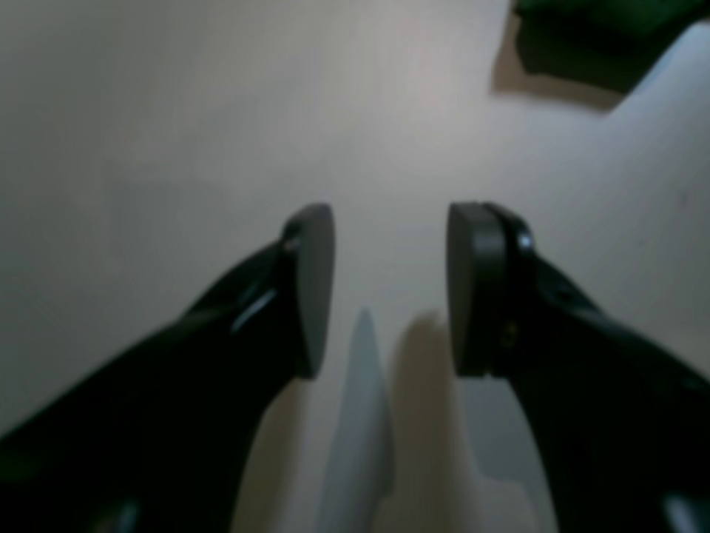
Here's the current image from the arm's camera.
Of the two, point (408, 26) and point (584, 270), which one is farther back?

Point (408, 26).

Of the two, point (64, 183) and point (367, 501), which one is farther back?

Point (64, 183).

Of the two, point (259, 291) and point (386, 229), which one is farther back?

Point (386, 229).

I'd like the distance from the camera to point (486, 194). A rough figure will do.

5 in.

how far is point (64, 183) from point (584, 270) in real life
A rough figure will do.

9 in.

